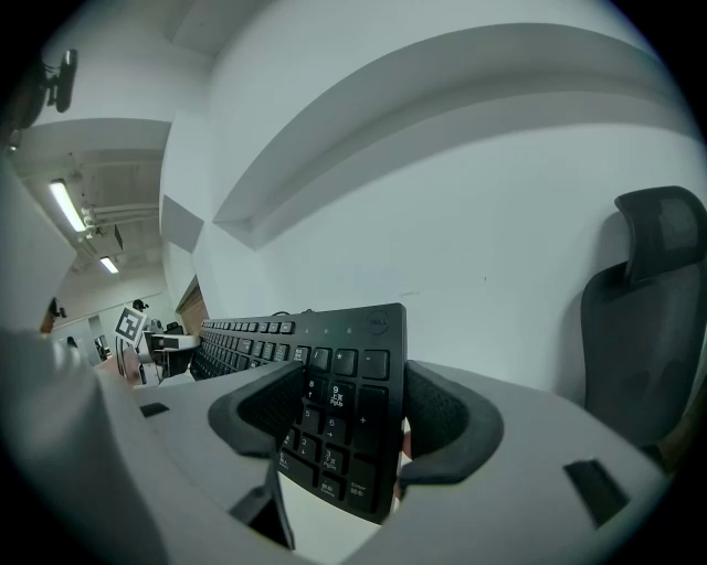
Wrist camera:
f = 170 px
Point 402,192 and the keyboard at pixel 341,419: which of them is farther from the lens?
Point 402,192
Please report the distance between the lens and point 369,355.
~9.6cm
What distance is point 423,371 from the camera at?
~8.1cm
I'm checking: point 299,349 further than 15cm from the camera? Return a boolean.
False
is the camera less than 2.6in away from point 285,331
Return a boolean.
False
